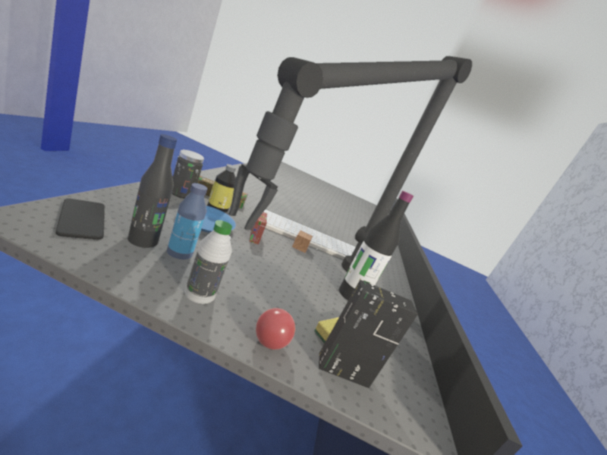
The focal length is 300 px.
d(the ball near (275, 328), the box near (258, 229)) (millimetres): 389
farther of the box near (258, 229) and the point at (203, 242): box near (258, 229)
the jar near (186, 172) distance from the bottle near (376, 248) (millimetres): 585
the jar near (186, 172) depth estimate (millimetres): 889
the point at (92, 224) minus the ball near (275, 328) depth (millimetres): 131
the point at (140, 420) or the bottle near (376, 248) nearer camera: bottle near (376, 248)
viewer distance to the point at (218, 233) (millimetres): 511
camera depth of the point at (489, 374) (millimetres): 2270
